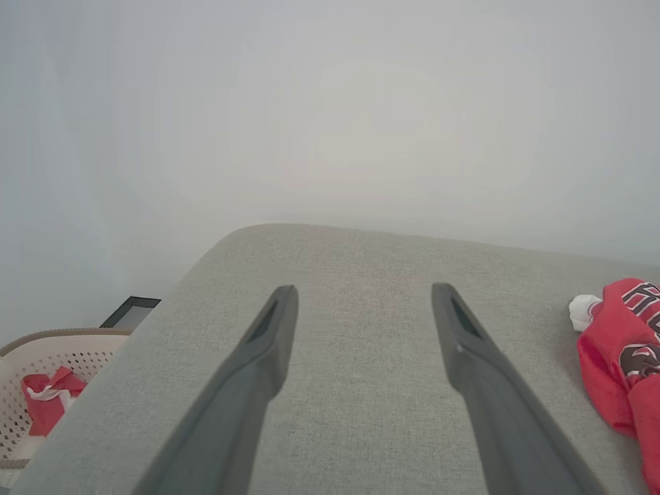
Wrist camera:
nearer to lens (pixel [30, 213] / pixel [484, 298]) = pixel [484, 298]
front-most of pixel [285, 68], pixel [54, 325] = pixel [285, 68]
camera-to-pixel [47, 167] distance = 25.1 inches
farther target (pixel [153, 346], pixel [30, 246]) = pixel [30, 246]
